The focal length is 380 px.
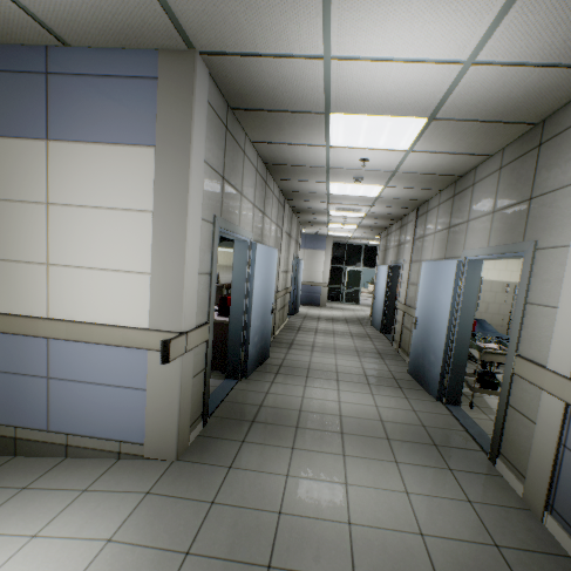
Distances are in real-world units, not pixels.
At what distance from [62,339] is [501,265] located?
8.53m

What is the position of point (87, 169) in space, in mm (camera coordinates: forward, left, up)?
(3156, 1608, 925)

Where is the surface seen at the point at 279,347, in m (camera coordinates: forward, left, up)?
(8.07, 0.13, -1.38)

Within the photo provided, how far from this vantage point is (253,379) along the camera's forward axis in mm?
5669

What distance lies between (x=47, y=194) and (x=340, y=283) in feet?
59.9

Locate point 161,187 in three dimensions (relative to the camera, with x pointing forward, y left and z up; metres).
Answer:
(3.06, 0.98, 0.76)

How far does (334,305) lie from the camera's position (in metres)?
19.1

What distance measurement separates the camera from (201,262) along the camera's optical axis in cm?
348

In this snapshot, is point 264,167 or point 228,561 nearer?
point 228,561

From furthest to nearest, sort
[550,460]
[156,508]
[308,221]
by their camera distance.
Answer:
[308,221], [550,460], [156,508]

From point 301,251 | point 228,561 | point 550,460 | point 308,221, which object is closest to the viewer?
point 228,561

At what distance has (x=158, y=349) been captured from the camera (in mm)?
3090

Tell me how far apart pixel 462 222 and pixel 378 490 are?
159 inches

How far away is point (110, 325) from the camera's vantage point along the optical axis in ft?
10.3

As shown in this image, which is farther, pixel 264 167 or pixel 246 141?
pixel 264 167

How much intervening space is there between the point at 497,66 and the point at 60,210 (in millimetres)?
3520

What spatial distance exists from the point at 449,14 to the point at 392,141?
2177 millimetres

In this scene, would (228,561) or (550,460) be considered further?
(550,460)

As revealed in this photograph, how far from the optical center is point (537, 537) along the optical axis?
2.52 meters

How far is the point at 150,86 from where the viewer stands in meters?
3.07

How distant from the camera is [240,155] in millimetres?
4610

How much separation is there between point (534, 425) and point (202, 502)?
9.05 feet

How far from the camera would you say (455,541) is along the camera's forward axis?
2419 mm
